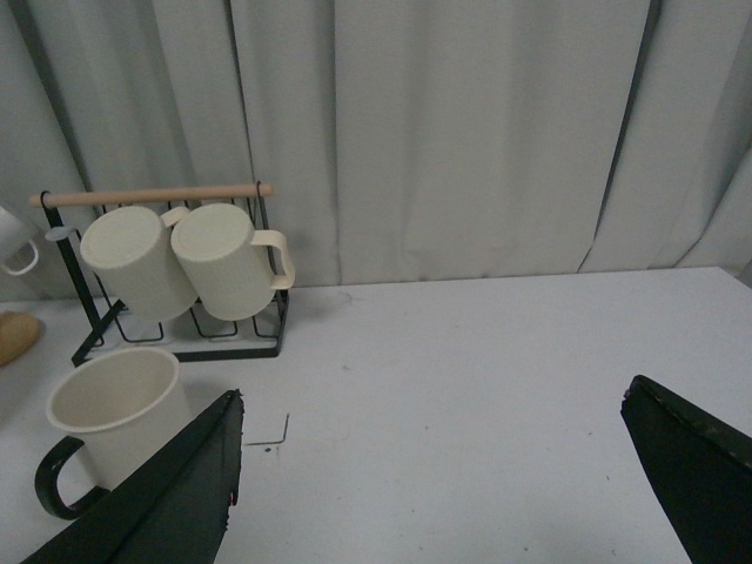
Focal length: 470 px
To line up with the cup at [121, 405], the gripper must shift left.
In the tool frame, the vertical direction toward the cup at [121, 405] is down.
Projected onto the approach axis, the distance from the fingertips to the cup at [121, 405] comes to 8.9 inches.
